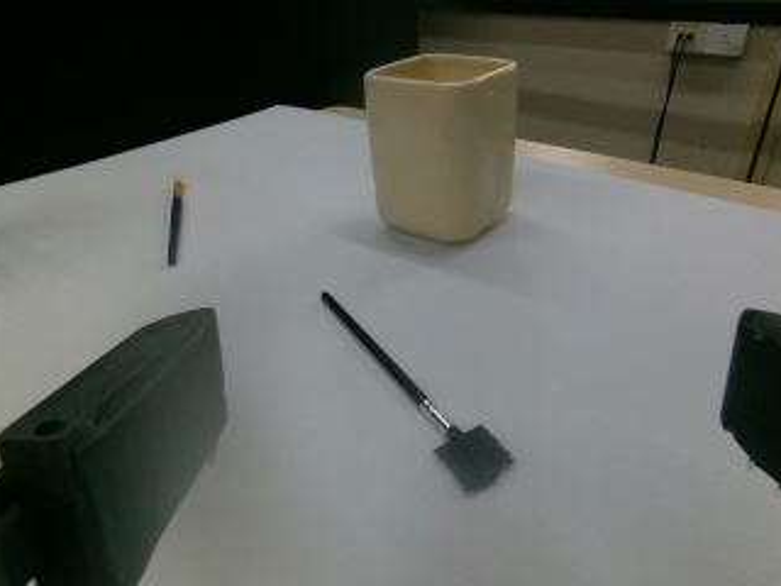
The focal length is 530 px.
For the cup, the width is 0.096 m.
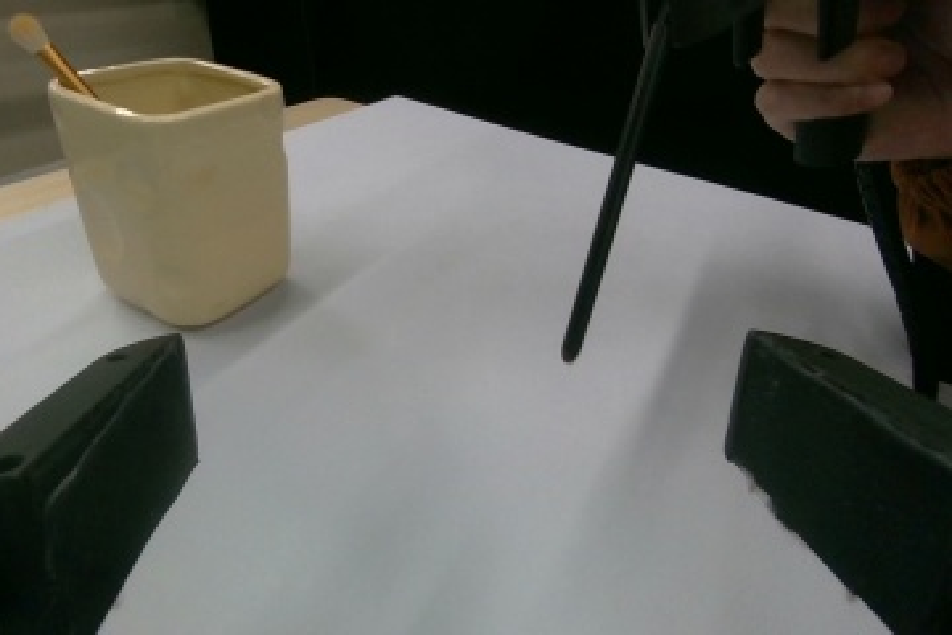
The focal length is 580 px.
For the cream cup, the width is 0.097 m.
